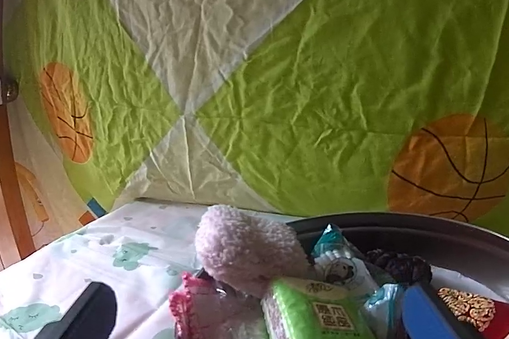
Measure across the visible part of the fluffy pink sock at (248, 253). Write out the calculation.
Actual span ≈ 7.5 cm
Edge pixels: (195, 238), (315, 272)
Span in the image = sqrt((315 - 195)^2 + (272 - 238)^2) = 125 px
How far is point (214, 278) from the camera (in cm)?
19.6
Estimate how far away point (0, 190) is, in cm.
54.3
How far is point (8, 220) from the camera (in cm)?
56.3
